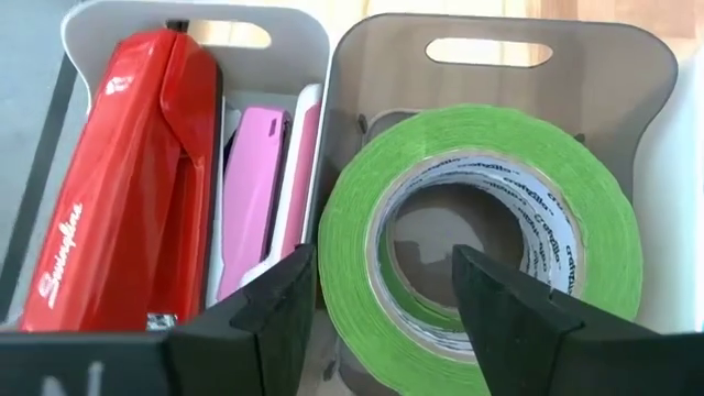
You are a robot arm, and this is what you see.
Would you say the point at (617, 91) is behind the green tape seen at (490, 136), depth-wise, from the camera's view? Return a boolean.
true
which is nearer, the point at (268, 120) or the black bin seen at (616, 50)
The black bin seen at (616, 50) is closer.
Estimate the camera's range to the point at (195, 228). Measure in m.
The point at (195, 228) sits about 0.173m away.
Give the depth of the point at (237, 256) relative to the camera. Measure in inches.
That's 7.3in.
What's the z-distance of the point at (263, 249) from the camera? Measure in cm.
I'd estimate 18.9cm.
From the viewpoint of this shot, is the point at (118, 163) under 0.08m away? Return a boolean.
false
